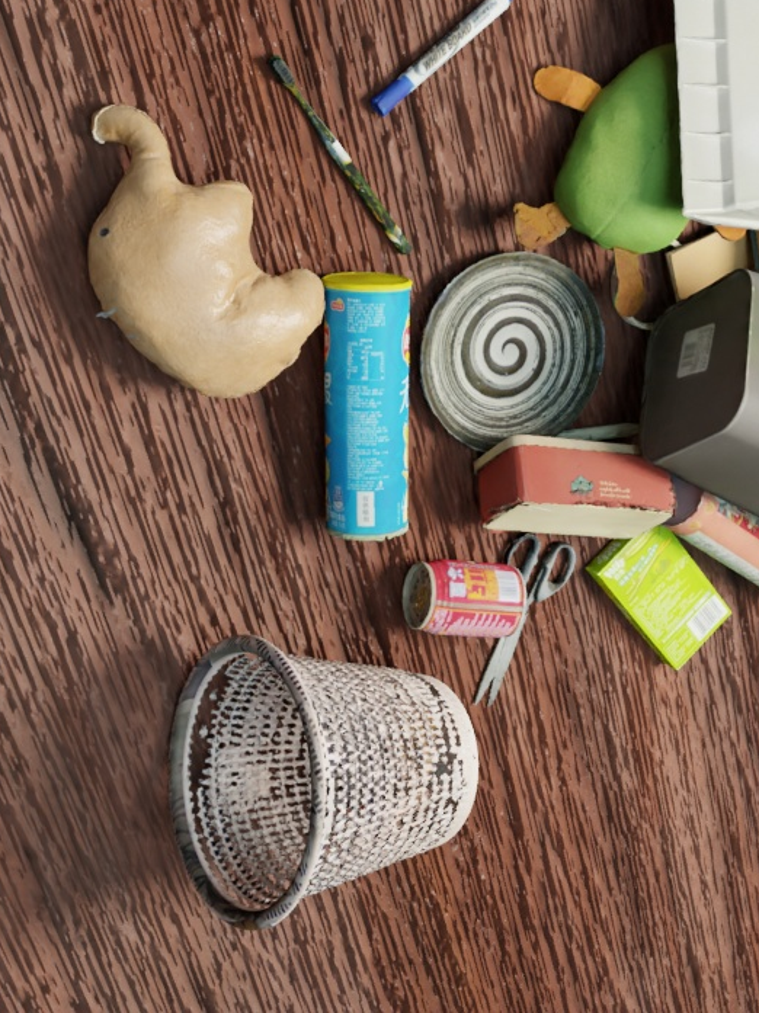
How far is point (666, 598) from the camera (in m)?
1.306
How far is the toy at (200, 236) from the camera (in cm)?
98.3
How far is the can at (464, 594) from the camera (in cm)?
118.6
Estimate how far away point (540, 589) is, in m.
1.250
